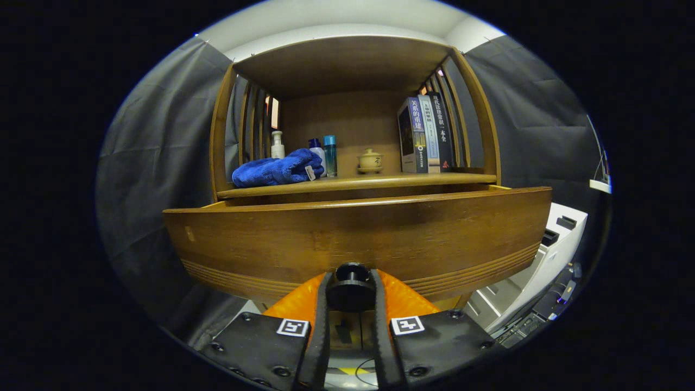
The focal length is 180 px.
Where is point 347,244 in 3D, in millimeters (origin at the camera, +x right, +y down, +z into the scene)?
(-4, 40, 147)

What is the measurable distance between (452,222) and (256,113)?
22.48 inches

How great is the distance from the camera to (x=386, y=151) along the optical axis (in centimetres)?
61.5

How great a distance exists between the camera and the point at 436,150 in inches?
16.45

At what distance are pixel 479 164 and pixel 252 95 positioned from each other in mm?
648

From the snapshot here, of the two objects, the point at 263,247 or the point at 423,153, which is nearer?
the point at 263,247

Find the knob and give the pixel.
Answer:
(351, 278)

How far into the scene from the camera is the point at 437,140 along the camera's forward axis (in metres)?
0.41

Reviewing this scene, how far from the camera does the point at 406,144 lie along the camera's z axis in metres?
0.51

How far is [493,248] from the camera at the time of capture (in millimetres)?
145

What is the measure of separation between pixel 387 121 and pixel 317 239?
23.76 inches

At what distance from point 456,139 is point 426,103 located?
14.1 cm

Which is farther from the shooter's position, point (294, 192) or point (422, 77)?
point (422, 77)

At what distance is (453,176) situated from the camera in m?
0.27

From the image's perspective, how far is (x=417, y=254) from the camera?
0.485 feet

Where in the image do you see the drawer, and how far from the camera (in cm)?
[358, 231], 14.4 cm

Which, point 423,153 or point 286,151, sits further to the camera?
point 286,151

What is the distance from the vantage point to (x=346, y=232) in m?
0.14

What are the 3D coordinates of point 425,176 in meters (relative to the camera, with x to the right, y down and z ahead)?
(0.123, -0.050, 0.279)
